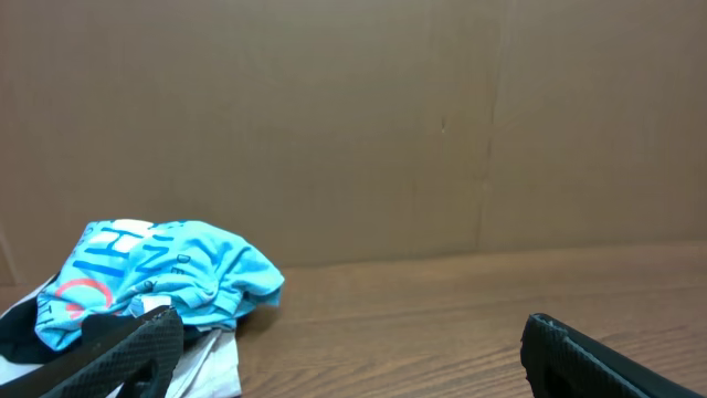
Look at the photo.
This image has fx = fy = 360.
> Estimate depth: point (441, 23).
0.576 meters
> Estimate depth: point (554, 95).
0.657 meters
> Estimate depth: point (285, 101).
0.564 meters
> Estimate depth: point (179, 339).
0.096 meters
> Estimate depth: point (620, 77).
0.672 meters
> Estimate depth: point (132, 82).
0.514 meters
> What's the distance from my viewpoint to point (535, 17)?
0.605 meters
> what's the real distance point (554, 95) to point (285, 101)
0.487 meters
